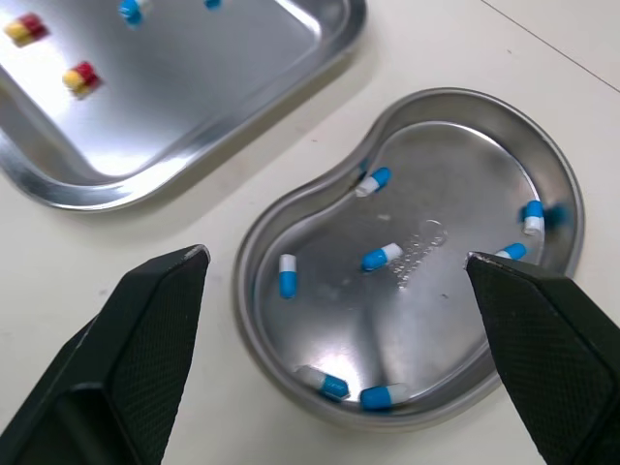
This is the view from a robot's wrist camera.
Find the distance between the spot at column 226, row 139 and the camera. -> 187 millimetres
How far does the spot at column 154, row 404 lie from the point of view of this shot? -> 67 millimetres
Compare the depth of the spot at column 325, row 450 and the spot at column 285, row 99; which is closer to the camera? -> the spot at column 325, row 450
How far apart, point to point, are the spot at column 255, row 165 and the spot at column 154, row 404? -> 153 millimetres
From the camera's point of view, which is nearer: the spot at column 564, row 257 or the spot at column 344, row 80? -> the spot at column 564, row 257
